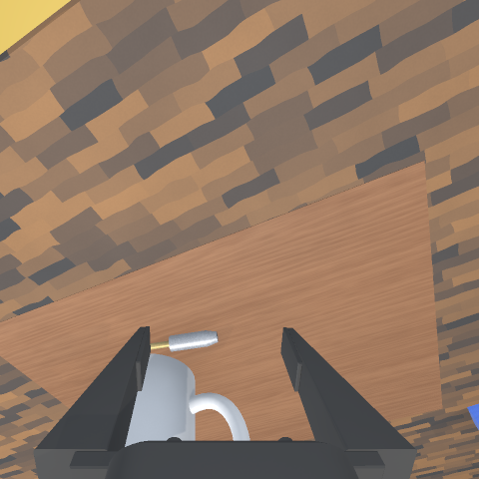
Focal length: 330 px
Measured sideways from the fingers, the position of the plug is 0.7 inches left.
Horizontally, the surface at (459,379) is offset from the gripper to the right.
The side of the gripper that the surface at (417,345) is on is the right.
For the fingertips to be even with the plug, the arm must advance 0.9 inches.
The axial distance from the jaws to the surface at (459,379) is 2.0 inches.
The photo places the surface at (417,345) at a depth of 9.3 inches.
